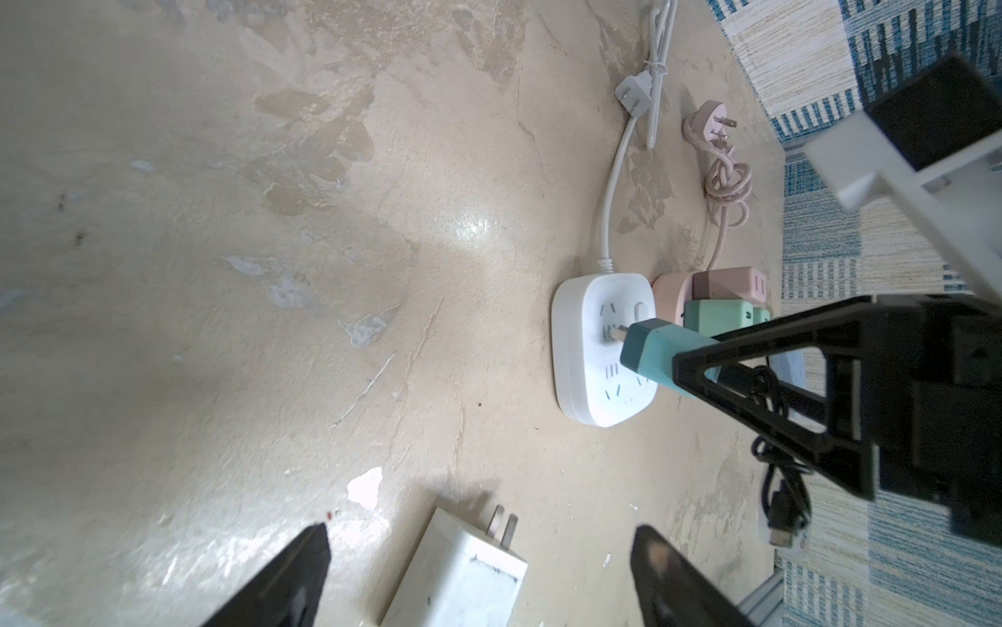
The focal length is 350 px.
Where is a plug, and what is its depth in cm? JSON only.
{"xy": [634, 88], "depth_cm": 30.4}
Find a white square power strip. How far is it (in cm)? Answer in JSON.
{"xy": [603, 393], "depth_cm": 23.5}
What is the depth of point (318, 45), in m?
0.159
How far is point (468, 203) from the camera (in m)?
0.207
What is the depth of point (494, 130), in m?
0.222
